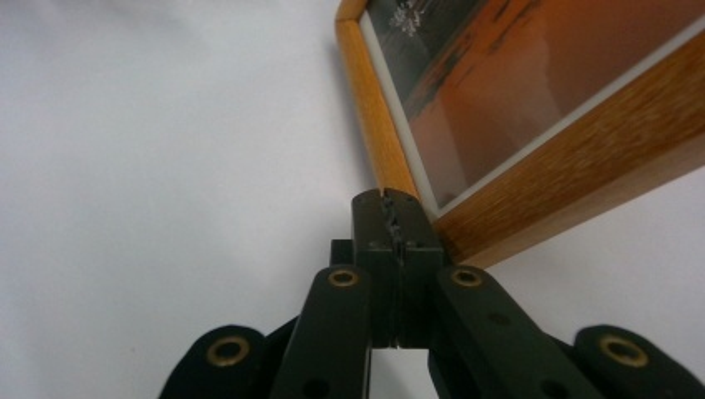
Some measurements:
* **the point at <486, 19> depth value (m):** 0.078
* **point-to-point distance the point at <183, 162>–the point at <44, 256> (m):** 0.053
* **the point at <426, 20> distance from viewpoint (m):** 0.106
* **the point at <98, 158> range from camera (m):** 0.136
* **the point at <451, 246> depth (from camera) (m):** 0.082
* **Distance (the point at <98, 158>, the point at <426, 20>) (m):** 0.127
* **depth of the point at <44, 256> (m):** 0.118
